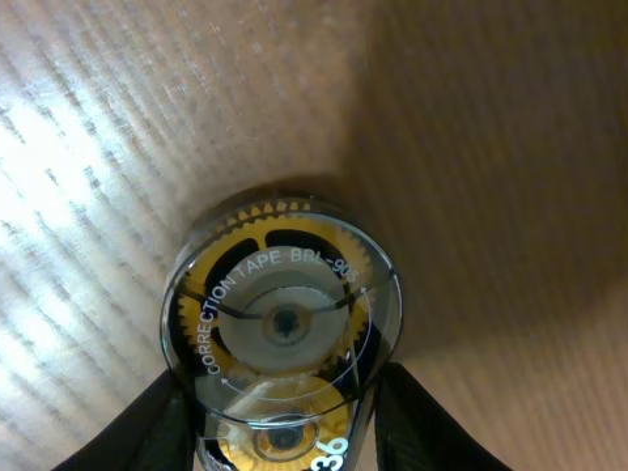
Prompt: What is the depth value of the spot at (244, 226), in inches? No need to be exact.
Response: 3 in

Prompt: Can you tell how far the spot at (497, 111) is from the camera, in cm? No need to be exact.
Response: 9 cm

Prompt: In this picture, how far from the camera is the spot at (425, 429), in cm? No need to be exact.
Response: 7 cm

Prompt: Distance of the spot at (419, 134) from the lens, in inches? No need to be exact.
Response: 3 in

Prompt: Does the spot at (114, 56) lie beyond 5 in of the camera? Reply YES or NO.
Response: NO

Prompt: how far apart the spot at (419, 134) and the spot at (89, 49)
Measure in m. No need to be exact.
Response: 0.06 m

